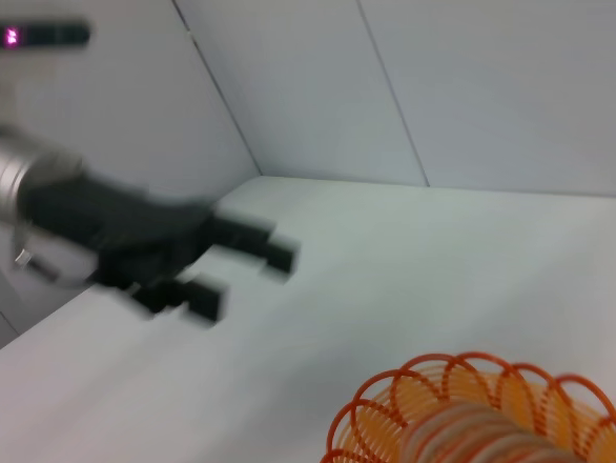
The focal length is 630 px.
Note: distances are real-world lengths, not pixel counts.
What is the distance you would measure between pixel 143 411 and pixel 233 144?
1.854ft

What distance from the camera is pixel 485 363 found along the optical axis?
41.3 centimetres

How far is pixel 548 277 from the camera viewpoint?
0.464m

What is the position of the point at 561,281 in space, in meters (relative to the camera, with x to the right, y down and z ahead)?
(0.181, 0.036, 0.452)

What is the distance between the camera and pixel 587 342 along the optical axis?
391mm

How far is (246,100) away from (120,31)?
0.655ft

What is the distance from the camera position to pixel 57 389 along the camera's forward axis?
65.7 cm

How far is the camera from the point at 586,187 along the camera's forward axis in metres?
0.534

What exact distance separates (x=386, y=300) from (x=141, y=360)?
0.261m

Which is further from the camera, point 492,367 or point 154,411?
point 154,411

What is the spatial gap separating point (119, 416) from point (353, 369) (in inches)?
8.80

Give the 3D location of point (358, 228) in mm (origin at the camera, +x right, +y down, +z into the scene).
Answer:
(55, -3, 679)

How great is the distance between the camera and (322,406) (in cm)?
44.8

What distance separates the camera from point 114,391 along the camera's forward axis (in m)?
0.601

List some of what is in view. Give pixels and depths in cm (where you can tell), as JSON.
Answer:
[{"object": "basket", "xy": [375, 419], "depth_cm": 35.9}, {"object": "bread", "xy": [486, 446]}]

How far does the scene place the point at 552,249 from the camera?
491mm

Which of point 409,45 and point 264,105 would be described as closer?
point 409,45

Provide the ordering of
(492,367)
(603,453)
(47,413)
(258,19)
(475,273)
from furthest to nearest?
(258,19) → (47,413) → (475,273) → (492,367) → (603,453)
